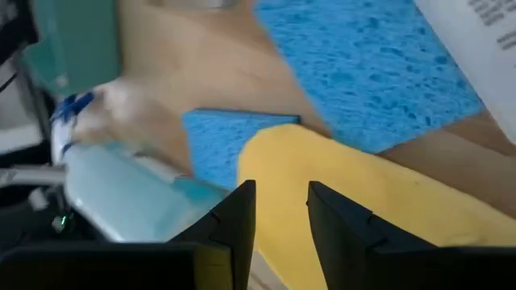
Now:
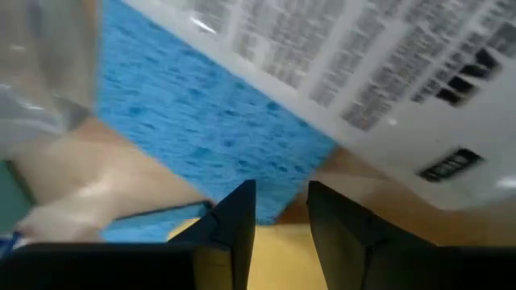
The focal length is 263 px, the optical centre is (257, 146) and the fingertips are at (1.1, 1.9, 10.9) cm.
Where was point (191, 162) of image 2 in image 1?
[324, 81]
